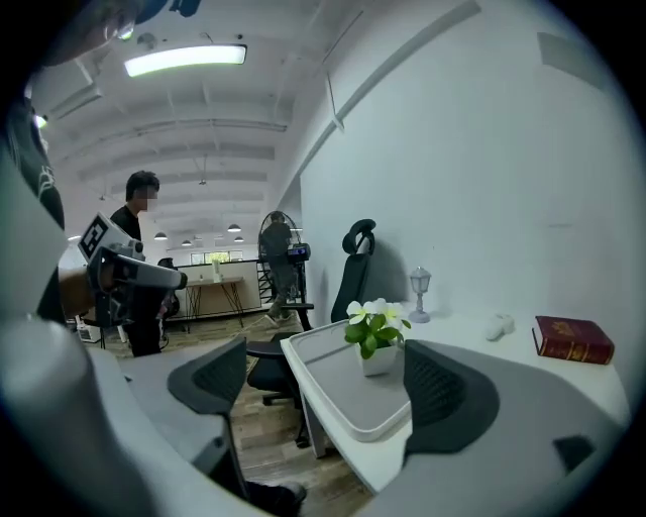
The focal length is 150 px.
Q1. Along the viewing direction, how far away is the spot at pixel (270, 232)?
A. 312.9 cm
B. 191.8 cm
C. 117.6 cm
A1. C

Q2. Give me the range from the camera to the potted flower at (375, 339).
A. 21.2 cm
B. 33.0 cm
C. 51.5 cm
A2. A

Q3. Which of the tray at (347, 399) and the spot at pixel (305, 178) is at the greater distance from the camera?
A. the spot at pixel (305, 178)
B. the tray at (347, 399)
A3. A

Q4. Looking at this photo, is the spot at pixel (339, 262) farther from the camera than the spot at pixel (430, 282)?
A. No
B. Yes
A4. B

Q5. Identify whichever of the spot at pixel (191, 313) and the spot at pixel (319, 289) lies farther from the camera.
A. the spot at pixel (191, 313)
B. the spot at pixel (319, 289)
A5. A

